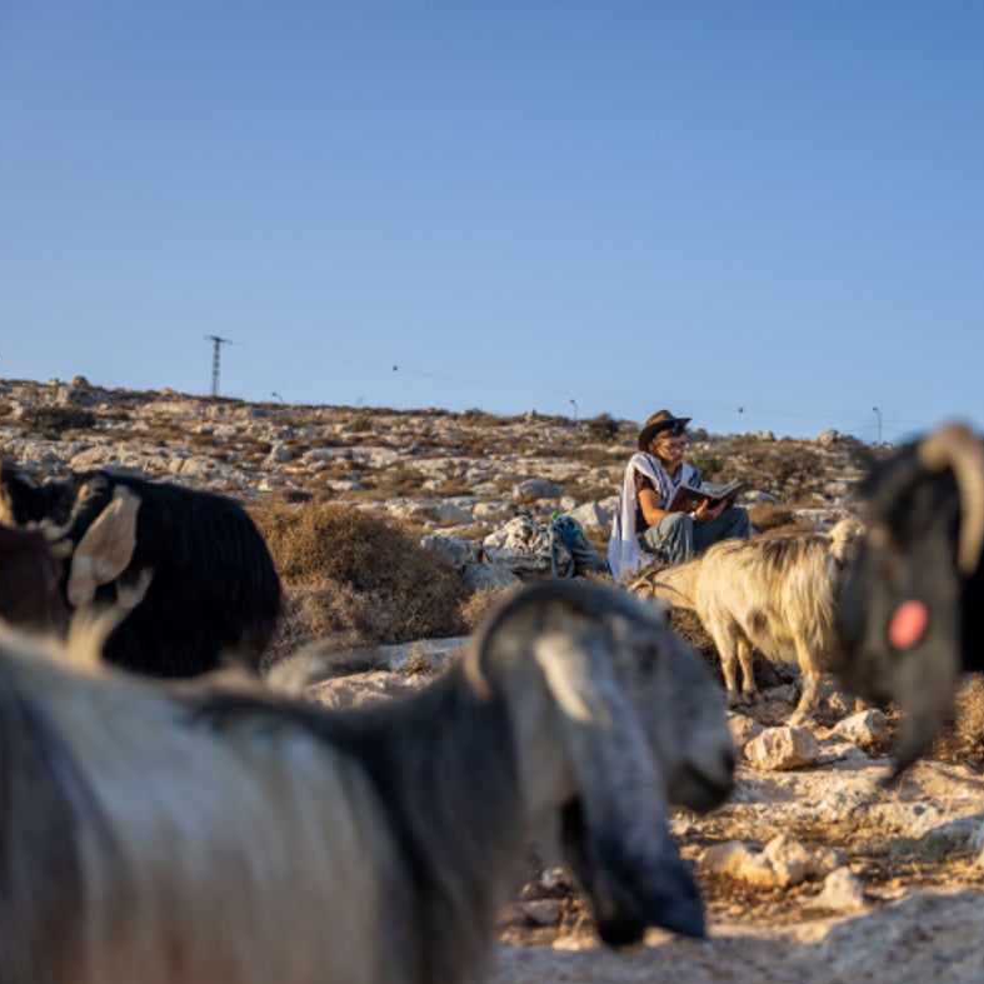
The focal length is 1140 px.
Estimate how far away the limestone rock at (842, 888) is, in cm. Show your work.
Opposite edges: (813, 900), (865, 900)
True size: about 22.9 cm
Apparent size = 865 - 813 = 52 px
Distance from the camera = focal length * true size / apparent size = 1140 * 22.9 / 52 = 502.0 cm
